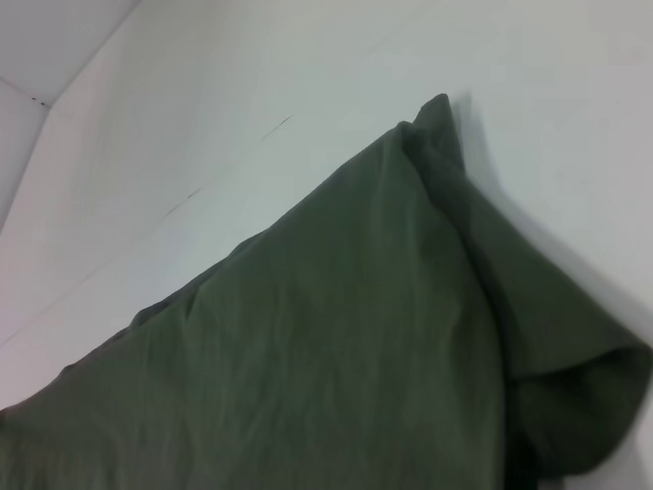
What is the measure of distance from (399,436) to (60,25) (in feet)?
3.501

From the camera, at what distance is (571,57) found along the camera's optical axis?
0.922ft

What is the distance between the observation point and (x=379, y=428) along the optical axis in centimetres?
25.4

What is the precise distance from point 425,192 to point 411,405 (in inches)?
4.09

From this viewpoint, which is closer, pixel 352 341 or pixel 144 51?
pixel 352 341

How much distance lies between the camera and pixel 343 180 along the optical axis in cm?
35.3

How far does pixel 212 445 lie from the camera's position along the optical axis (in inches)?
12.96

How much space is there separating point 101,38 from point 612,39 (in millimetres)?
1014

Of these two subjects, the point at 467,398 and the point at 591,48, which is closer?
the point at 467,398

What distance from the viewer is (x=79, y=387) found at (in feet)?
1.604

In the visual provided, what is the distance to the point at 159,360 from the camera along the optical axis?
0.412 meters

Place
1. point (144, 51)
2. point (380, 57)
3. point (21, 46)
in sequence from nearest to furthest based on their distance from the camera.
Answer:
1. point (380, 57)
2. point (144, 51)
3. point (21, 46)

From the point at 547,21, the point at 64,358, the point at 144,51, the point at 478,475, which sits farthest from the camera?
the point at 144,51

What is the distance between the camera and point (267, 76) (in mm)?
522

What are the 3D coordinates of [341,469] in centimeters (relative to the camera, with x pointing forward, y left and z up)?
(25.9, -0.4, -9.2)

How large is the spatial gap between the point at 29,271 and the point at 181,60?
33.4cm

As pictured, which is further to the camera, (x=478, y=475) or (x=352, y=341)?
(x=352, y=341)

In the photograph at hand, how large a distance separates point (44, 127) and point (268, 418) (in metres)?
1.071

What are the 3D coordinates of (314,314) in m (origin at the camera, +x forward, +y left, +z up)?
(0.315, 0.009, -0.034)

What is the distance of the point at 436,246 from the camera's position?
0.900 feet

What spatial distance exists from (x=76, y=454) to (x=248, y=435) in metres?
0.201

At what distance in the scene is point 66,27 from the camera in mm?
1075

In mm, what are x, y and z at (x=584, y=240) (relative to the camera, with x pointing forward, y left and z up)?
(234, -94, 3)
